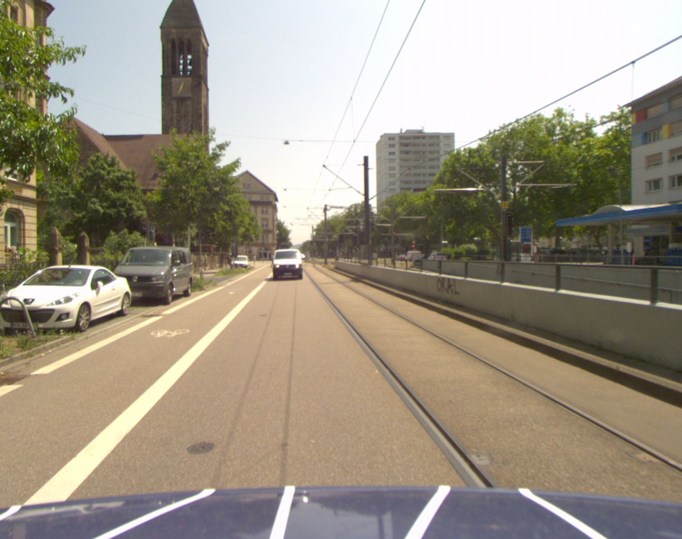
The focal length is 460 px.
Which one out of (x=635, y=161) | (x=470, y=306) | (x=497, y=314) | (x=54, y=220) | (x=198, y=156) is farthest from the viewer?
(x=635, y=161)

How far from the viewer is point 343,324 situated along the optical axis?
439 inches

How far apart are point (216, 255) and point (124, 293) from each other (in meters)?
38.9

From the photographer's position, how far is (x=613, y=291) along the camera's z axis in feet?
61.2

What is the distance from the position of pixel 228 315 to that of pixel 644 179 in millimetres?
59627

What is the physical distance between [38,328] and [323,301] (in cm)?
913

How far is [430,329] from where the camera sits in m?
10.3

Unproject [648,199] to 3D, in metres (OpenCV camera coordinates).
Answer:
(34.61, -8.11, 56.76)

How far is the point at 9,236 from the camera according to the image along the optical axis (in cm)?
2172

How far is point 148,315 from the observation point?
12857 mm

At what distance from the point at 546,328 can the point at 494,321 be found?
191 centimetres

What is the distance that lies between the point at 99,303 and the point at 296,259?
1872cm

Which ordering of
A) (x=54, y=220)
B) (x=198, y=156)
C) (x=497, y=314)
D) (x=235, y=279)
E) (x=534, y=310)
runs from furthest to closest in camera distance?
1. (x=54, y=220)
2. (x=235, y=279)
3. (x=198, y=156)
4. (x=497, y=314)
5. (x=534, y=310)

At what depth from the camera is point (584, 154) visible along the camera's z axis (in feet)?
213

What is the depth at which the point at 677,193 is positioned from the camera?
2082 inches

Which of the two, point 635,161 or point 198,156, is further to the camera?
point 635,161

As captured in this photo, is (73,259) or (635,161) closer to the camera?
(73,259)

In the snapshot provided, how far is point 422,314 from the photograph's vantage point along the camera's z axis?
41.7ft

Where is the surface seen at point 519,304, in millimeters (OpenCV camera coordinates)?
(3198, 640, 8897)

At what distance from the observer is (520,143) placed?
6691 centimetres

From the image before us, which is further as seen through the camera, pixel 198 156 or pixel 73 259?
pixel 198 156

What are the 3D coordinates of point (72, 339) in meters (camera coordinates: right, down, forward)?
(-5.59, 1.44, 8.87)

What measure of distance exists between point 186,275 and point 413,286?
27.5 feet
